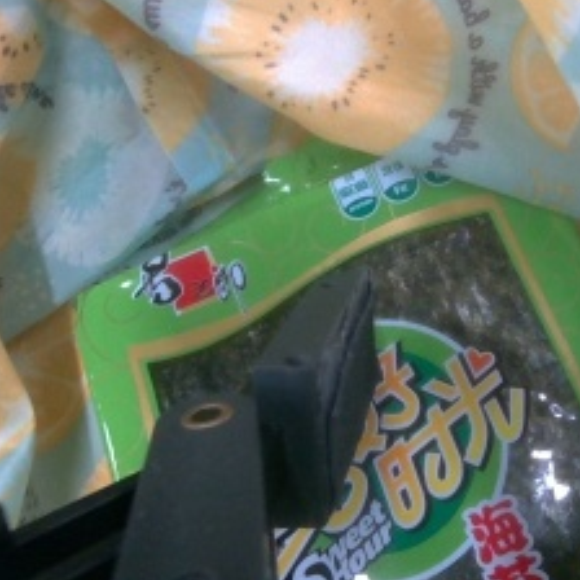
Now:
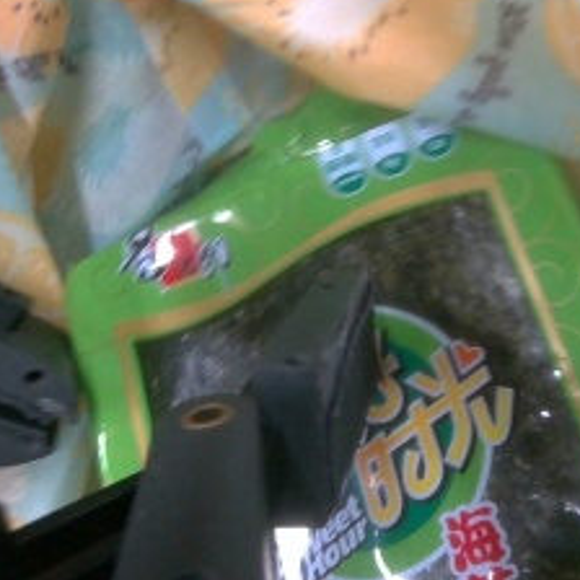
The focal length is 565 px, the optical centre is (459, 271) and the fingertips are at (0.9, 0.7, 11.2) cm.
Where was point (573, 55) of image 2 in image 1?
[536, 111]
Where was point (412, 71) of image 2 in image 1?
[391, 122]
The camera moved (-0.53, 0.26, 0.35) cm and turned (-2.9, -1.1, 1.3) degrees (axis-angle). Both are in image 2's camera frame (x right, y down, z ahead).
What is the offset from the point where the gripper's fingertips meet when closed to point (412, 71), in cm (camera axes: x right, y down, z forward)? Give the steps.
Same point in image 1: (391, 122)
Lens distortion: small
With the camera's turn undone = (391, 122) rotated by (2.9, 1.1, -1.3) degrees = (397, 93)
Disparity in y = 93 - 71 = 22 px
Pixels from centre = 93 - 271 = -178 px
Depth = (focal length · move down - pixels from centre · move ahead) / disparity = (565 · 0.26 - (-178) · 0.35) / 22 = (146.9 - (-62.3)) / 22 = 209.2 / 22 = 9.5 cm
Right of the camera = (x - centre x) · depth / focal length = (412 - 459) · 9.5 / 565 = -0.8 cm
Down from the camera = (y - centre y) · depth / focal length = (71 - 271) · 9.5 / 565 = -3.4 cm
Offset = (right, down, depth) - fingertips = (-0.8, -3.4, 9.5) - (0.9, 0.7, 11.2) = (-1.7, -4.1, -1.7) cm
Between the fingers? no
